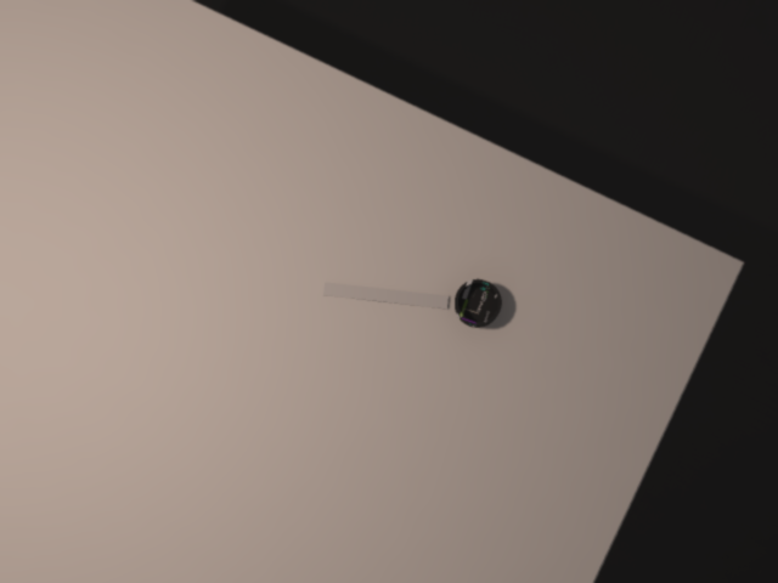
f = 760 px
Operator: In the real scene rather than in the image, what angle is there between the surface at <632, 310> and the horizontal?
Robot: roughly 0 degrees
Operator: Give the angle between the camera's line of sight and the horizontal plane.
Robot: roughly 79 degrees
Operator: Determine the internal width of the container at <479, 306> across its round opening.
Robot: roughly 4.3 centimeters
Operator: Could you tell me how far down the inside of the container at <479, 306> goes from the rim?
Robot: roughly 1.7 centimeters
